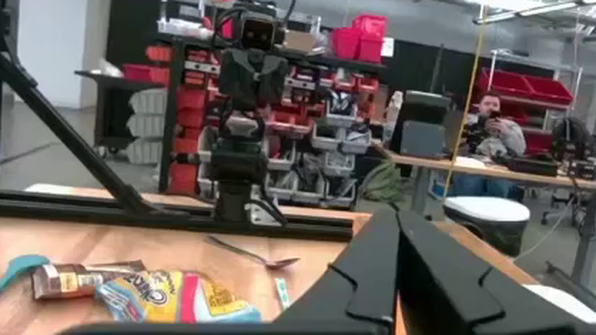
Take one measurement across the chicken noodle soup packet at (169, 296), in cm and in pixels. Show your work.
Actual size ≈ 14.7 cm
Edges: (97, 296), (234, 296)
Size in the image = 234 - 97 = 137 px
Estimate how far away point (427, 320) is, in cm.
7.7
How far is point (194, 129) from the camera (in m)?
2.61
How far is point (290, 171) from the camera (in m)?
2.39
